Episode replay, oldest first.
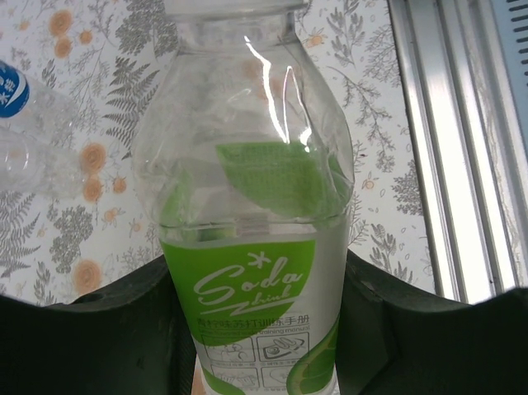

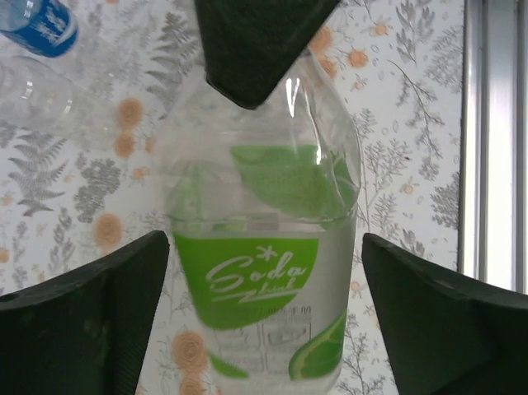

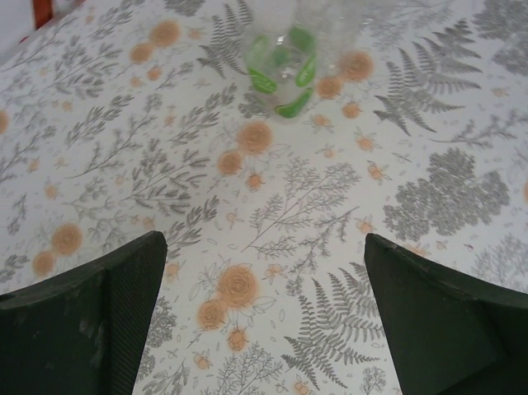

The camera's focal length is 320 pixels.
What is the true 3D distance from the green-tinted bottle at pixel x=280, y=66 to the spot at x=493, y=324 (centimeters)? 26.3 centimeters
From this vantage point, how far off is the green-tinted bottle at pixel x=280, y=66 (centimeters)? 28.3 centimeters
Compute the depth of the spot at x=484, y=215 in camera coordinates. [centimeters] 33.5 centimeters
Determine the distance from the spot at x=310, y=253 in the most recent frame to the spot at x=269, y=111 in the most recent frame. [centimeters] 17.3 centimeters
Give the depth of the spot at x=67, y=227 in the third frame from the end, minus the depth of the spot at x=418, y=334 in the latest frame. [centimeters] 30.7 centimeters
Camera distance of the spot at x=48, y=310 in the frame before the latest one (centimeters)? 7.2 centimeters
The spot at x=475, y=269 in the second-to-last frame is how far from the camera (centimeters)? 29.0 centimeters
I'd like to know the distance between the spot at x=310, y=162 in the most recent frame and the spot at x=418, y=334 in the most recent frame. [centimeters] 28.7 centimeters
